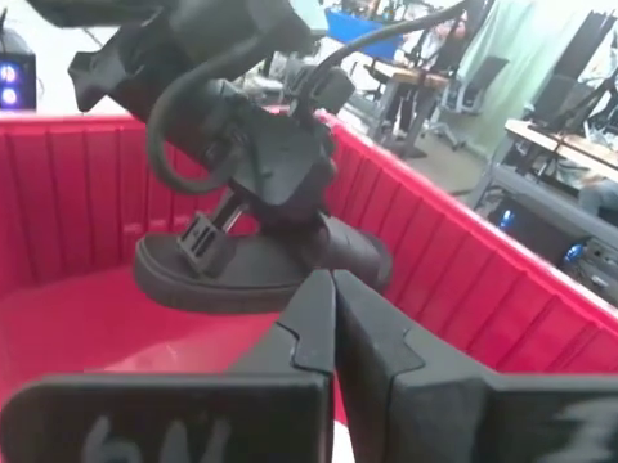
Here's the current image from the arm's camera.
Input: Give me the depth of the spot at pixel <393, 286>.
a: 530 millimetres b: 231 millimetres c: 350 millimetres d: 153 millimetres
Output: a
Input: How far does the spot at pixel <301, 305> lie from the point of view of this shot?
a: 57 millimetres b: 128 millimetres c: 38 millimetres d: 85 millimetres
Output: d
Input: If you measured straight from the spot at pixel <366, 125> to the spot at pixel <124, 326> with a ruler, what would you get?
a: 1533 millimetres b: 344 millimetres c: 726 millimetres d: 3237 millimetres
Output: d
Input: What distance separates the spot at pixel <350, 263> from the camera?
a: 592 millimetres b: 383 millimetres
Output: b
